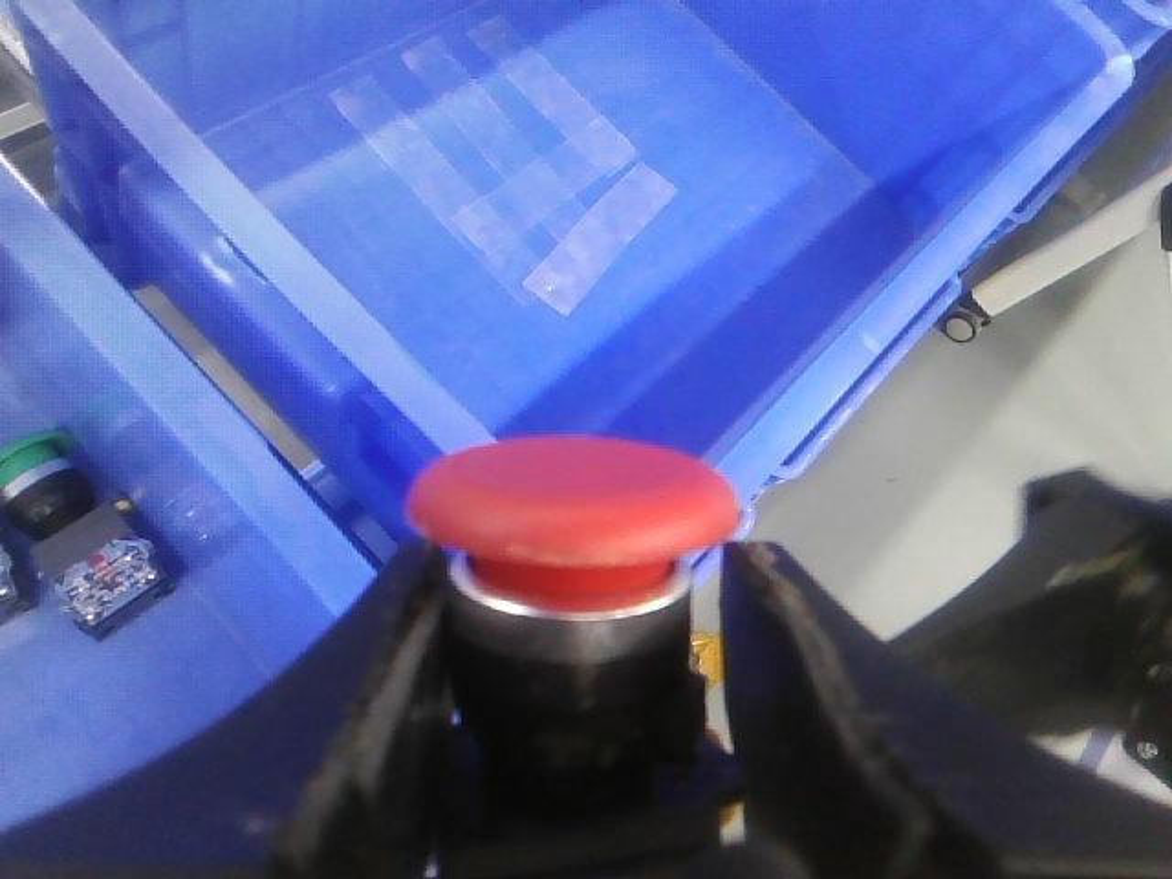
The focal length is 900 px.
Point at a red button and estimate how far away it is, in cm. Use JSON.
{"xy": [572, 522], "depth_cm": 8.3}
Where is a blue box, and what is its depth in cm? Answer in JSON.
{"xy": [462, 224], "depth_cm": 49.6}
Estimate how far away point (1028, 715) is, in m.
0.185
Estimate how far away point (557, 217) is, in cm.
51.9
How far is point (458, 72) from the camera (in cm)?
53.9
